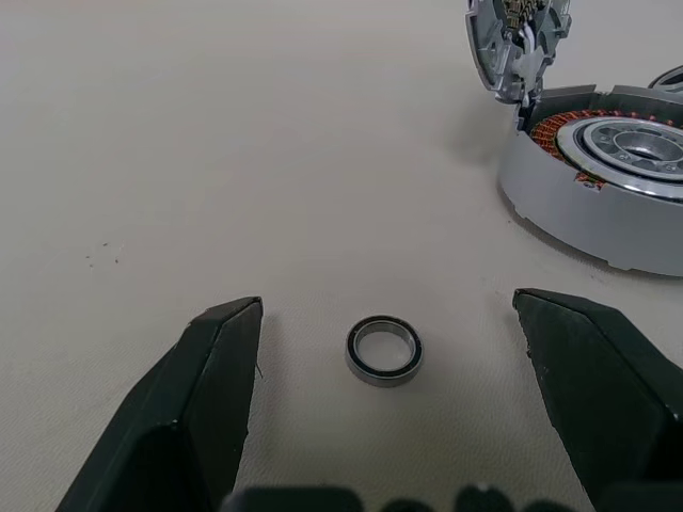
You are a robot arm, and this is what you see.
Kindly provide the distance between the point at (127,331) and the point at (416,238).
A) 51 millimetres
B) 28 millimetres
C) 161 millimetres
D) 91 millimetres
D
Please determine how far apart the point at (601,154) and the point at (82,425) are.
A) 116 millimetres
B) 252 millimetres
C) 171 millimetres
C
Given 59 millimetres, is the point at (490,44) nearer the camera than that?
A) No
B) Yes
A
Looking at this photo, is the point at (416,238) or the point at (127,331) farther from where the picture was taken?
A) the point at (127,331)
B) the point at (416,238)
B
Depth to the point at (464,405), please.
A) 99 millimetres
B) 322 millimetres
C) 179 millimetres
A
